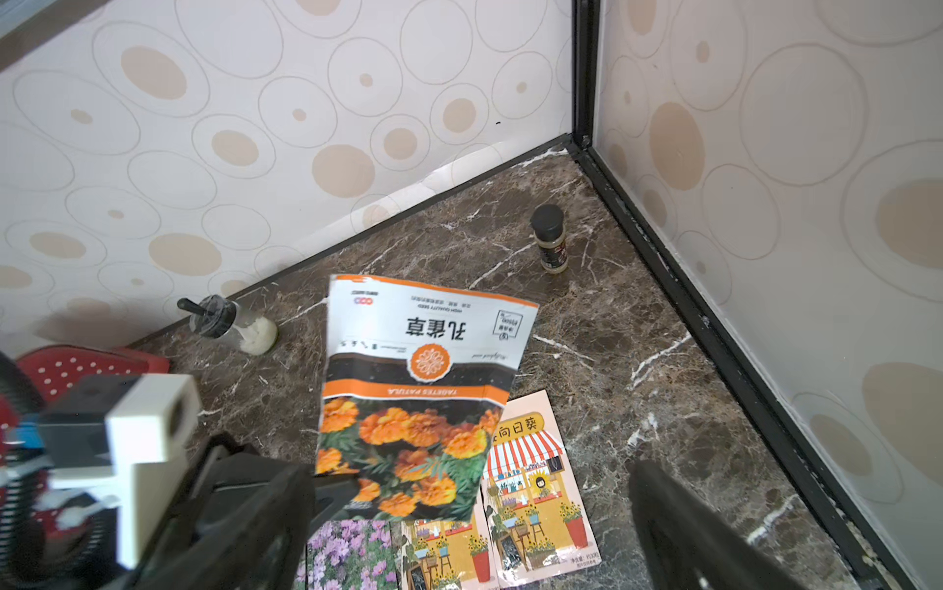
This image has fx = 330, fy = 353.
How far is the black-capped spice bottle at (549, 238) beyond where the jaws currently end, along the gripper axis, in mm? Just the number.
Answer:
343
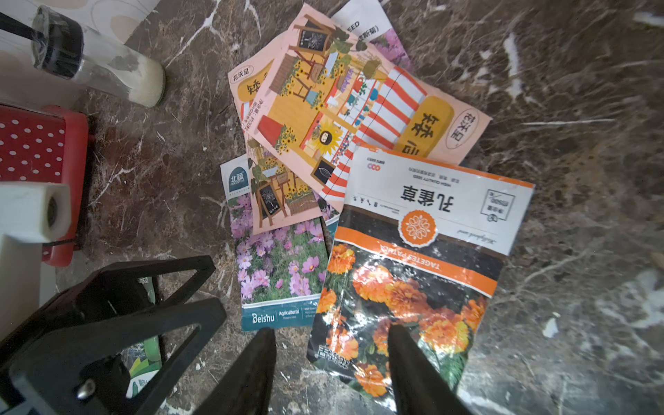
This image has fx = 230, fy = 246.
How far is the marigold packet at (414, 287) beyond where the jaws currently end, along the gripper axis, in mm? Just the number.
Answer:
64
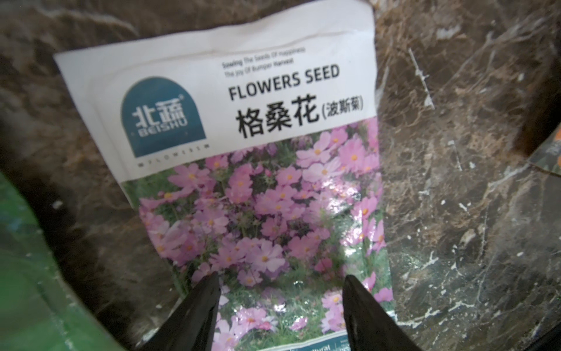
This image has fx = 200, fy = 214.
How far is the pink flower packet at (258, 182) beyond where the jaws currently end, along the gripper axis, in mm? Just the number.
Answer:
12
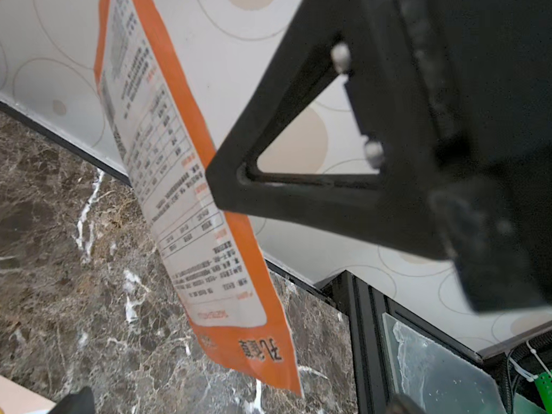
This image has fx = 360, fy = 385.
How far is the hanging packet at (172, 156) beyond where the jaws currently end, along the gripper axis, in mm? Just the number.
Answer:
77
